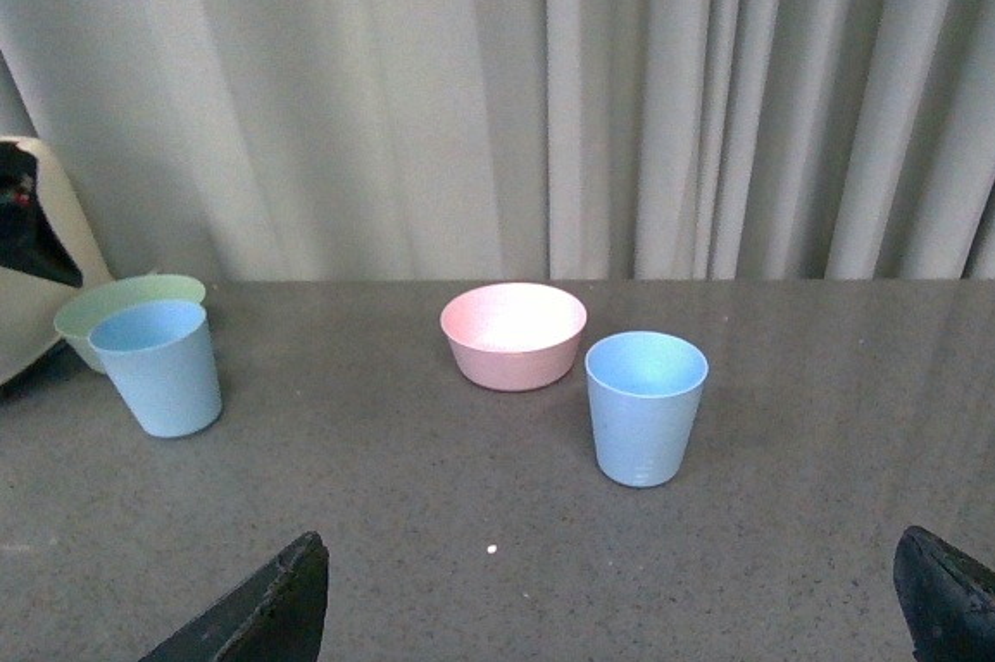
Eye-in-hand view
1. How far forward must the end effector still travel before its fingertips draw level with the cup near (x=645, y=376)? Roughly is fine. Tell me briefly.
Looks like 346 mm.
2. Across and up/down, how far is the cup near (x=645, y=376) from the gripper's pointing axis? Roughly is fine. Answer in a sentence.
Move the gripper 56 mm to the right and 160 mm down.
